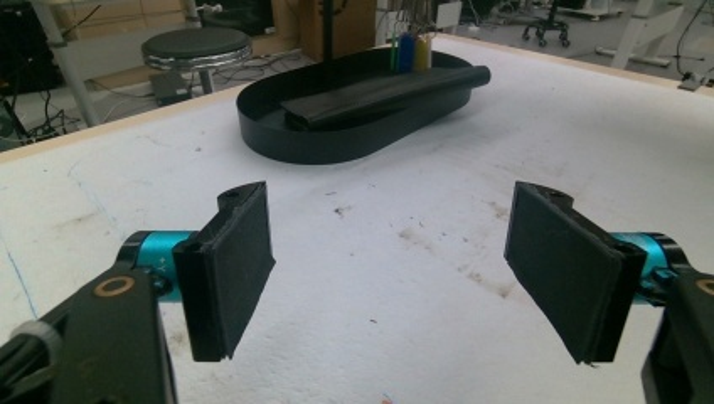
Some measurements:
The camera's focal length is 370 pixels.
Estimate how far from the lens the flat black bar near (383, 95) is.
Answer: The camera is 32.4cm from the flat black bar near (383, 95).
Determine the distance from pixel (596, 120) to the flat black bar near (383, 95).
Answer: Looks like 24.4cm.
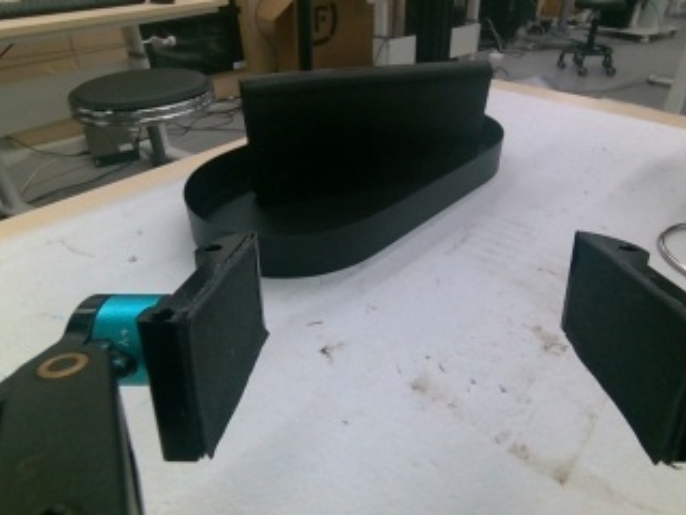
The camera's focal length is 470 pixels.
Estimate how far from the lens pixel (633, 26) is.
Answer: The camera is 337.9cm from pixel (633, 26).
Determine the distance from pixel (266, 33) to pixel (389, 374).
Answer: Looks like 266.1cm.
